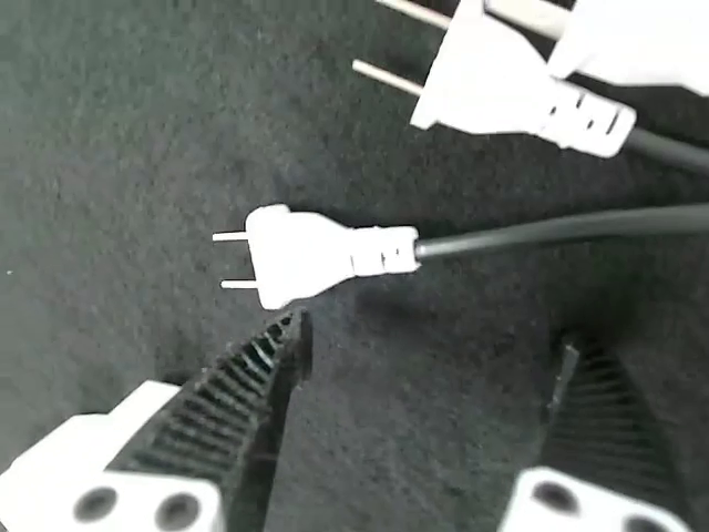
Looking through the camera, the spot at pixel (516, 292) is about 11.3 centimetres away.
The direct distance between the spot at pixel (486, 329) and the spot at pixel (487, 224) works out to 2.6 centimetres.
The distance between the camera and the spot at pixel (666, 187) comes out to 9.5 centimetres.
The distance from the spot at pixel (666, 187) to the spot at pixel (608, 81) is 2.3 centimetres.
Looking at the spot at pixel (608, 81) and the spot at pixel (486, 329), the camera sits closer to the spot at pixel (608, 81).
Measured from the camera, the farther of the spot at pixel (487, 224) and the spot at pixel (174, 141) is the spot at pixel (174, 141).
